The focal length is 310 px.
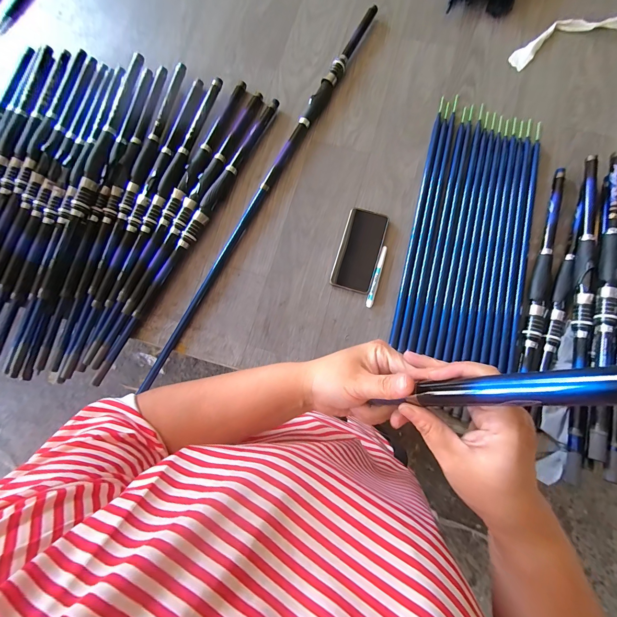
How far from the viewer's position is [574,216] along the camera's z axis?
58.5 cm

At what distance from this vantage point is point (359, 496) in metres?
0.22

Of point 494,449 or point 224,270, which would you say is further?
point 224,270

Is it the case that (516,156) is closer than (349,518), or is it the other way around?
(349,518)

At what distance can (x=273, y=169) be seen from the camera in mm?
626

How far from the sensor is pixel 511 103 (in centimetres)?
65.4

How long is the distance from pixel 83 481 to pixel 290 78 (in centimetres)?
79.1

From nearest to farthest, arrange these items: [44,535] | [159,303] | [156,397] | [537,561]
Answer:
[44,535] → [537,561] → [156,397] → [159,303]

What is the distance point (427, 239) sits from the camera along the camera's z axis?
585 millimetres

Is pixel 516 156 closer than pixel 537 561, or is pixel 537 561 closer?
pixel 537 561

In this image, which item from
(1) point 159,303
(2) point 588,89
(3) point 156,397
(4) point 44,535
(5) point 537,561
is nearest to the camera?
(4) point 44,535

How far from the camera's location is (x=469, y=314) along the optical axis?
0.55 meters

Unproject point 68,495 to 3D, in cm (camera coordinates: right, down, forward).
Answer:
(-15.9, 12.4, 20.5)

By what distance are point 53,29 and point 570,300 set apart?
4.016 feet

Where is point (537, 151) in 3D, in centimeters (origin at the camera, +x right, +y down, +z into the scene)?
(46.1, -31.7, 62.4)

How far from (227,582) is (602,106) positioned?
1.00m

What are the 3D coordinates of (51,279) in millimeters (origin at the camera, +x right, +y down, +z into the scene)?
(-456, -51, 549)

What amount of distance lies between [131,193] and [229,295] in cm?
28.3

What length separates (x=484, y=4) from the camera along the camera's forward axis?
0.70 meters

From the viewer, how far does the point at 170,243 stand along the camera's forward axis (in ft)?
1.91

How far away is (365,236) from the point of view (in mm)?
582

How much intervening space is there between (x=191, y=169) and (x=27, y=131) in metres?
0.35

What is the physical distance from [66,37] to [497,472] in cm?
110.5
